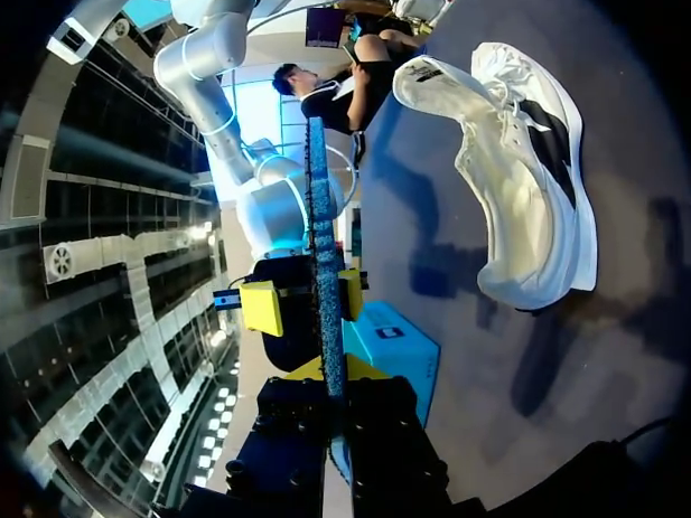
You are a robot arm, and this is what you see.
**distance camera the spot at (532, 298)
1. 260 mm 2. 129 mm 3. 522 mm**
2

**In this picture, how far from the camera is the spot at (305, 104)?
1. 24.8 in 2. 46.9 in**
2

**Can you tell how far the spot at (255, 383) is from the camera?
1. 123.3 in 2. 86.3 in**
2

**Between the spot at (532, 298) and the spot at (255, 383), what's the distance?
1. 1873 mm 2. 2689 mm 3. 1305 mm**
2

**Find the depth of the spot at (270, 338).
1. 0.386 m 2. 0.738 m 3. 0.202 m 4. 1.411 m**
3

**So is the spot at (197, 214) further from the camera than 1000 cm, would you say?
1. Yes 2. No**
2

